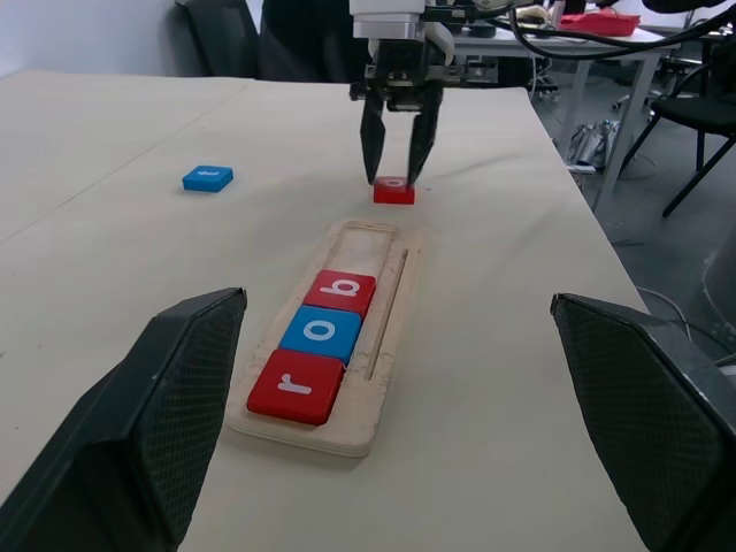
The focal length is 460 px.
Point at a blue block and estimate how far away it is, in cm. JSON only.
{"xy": [326, 332], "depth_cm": 21.3}
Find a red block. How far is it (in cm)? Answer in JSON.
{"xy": [297, 384], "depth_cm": 18.6}
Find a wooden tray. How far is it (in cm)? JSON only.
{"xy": [384, 252], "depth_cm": 28.7}
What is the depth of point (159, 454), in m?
0.060
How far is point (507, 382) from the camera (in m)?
0.200
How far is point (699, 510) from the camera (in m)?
0.059
